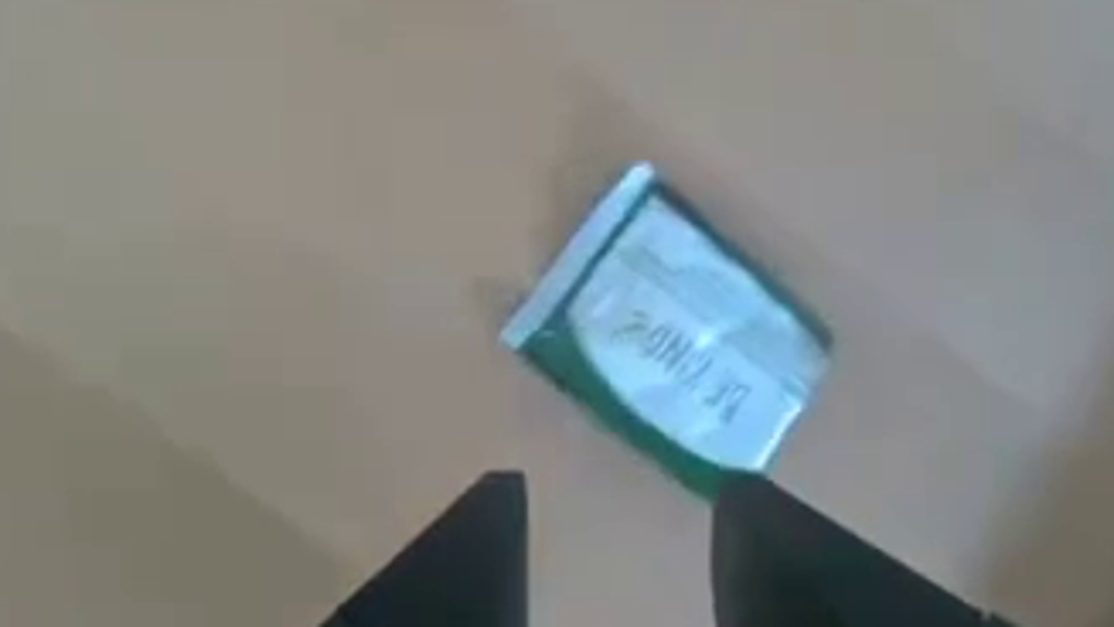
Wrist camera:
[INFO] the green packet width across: 0.051 m.
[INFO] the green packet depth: 0.192 m.
